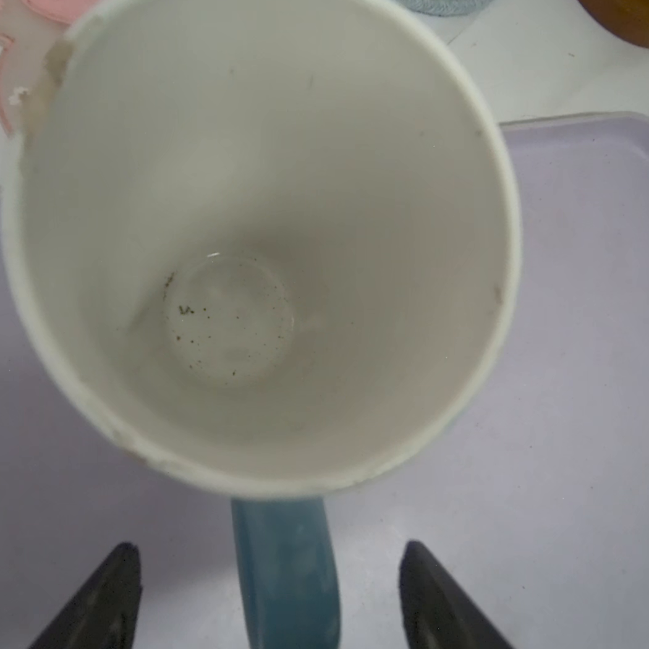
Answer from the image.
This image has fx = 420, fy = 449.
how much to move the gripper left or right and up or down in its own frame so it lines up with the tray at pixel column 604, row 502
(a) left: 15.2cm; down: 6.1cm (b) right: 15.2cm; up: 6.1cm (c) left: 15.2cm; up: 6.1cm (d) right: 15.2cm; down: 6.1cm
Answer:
d
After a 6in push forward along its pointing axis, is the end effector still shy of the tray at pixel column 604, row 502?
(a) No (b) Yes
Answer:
a
